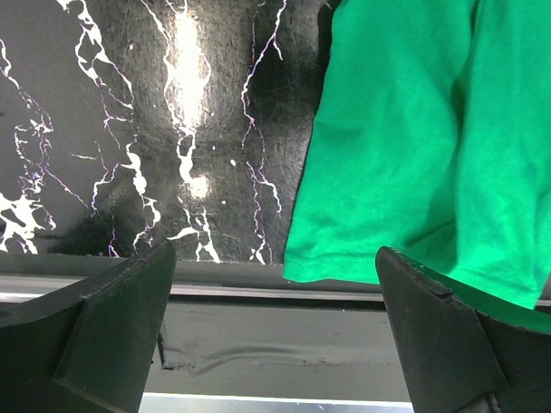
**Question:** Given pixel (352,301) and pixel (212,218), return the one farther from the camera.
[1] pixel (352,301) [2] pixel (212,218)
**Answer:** 1

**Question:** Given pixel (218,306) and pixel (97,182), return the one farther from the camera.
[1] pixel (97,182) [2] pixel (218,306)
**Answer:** 2

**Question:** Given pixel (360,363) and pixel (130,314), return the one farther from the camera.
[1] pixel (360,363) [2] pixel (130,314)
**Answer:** 1

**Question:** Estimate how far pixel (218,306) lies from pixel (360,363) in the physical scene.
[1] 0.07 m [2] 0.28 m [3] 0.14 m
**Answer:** 3

